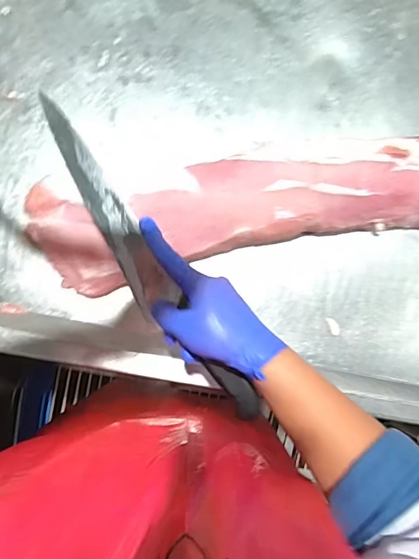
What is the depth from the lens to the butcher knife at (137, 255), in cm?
42.7
